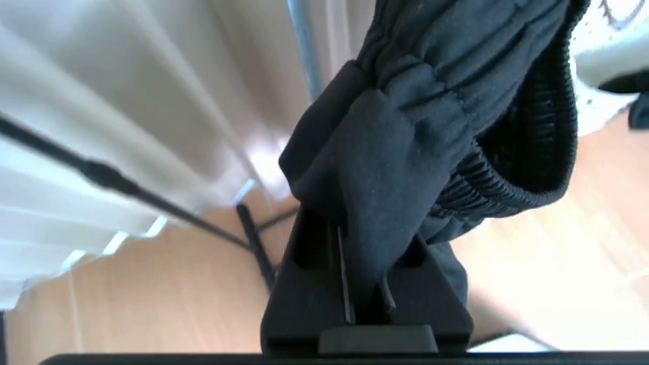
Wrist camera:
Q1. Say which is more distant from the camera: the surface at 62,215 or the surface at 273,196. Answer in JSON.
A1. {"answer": "surface at 273,196"}

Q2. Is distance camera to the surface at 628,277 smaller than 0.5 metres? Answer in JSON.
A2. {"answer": false}

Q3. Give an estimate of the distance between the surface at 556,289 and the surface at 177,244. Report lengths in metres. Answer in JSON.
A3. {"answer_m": 1.349}

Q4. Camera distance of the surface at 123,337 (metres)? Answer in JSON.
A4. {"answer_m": 1.180}

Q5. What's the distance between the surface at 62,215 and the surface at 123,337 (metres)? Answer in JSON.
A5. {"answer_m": 0.517}

